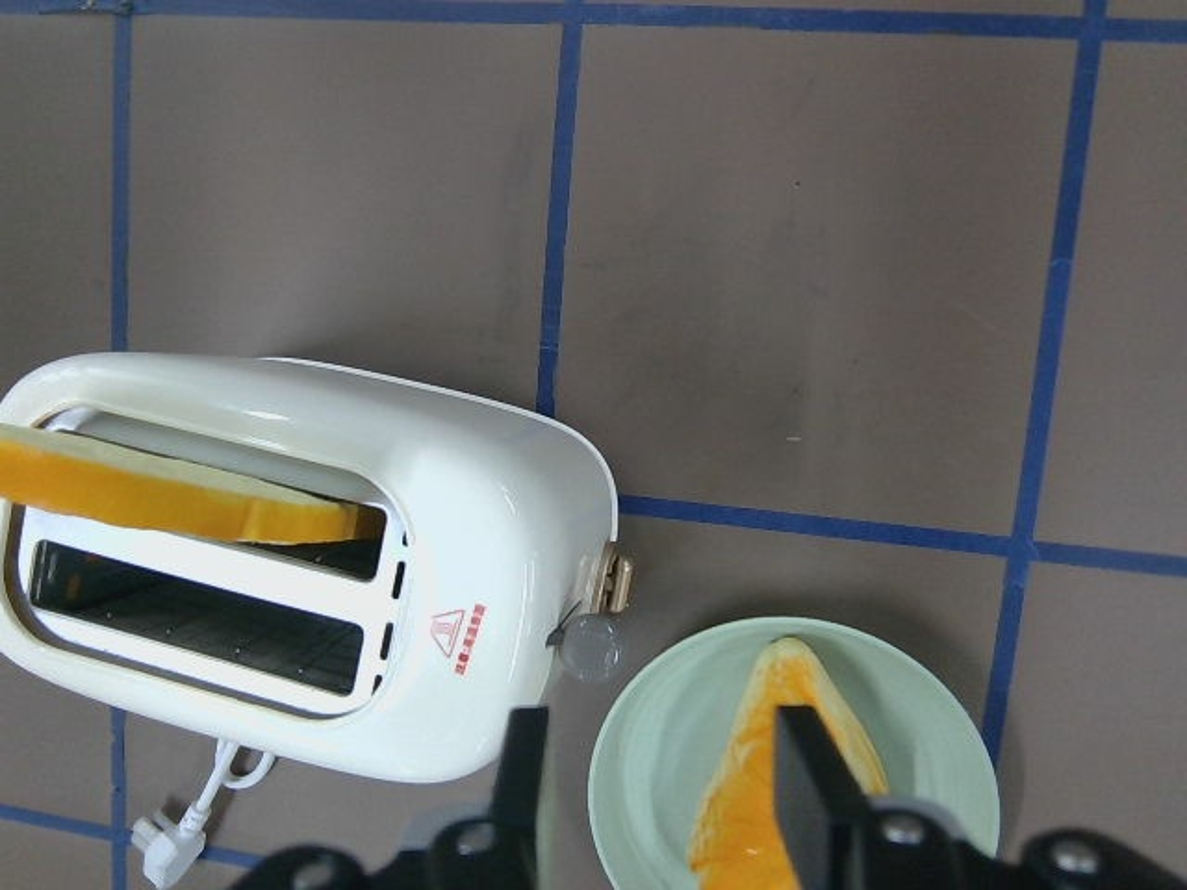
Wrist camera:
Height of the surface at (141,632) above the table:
15.7 centimeters.
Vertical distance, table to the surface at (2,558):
16.7 centimeters.
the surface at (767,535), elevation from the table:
0.0 centimeters.
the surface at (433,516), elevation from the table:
16.4 centimeters.
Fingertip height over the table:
28.4 centimeters.
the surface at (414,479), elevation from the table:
16.2 centimeters.
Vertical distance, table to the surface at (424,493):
16.3 centimeters.
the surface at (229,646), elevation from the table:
15.0 centimeters.
